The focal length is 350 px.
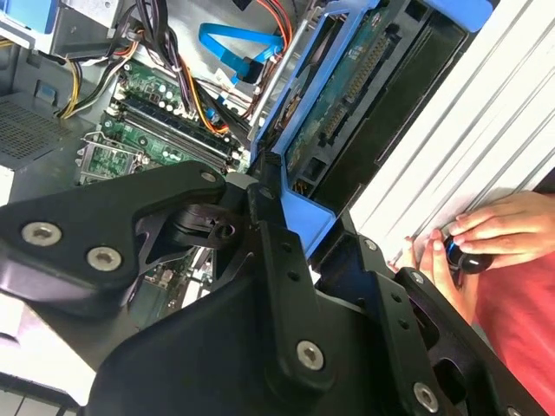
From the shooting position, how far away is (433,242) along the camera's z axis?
487mm

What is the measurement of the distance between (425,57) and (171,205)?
3.46 inches

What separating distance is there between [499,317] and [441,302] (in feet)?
2.134

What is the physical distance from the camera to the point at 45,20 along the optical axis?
0.735 feet

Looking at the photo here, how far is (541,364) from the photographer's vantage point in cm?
54.5

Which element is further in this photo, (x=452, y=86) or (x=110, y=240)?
(x=452, y=86)

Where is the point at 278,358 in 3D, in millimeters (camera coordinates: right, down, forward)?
(0, 28, 62)

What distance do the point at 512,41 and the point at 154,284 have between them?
0.535 m

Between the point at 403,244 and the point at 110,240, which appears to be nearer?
the point at 110,240

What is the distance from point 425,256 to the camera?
494 mm

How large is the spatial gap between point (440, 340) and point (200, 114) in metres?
0.315

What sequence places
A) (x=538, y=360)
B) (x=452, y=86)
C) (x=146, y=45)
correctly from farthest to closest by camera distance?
(x=538, y=360) → (x=452, y=86) → (x=146, y=45)

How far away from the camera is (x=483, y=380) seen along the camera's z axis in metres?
0.088

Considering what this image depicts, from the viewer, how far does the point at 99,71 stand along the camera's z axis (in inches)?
15.34

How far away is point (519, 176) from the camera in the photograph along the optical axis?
46.4 cm

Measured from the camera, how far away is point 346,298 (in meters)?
0.114

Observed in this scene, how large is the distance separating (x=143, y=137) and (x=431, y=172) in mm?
376

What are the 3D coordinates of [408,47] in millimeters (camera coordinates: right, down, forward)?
(41, -49, 105)

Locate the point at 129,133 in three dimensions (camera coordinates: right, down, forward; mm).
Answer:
(-178, -87, 416)

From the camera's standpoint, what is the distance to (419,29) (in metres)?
0.102

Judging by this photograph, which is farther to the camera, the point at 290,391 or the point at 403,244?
the point at 403,244

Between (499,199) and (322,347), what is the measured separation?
0.504 metres

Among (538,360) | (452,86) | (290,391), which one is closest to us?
(290,391)
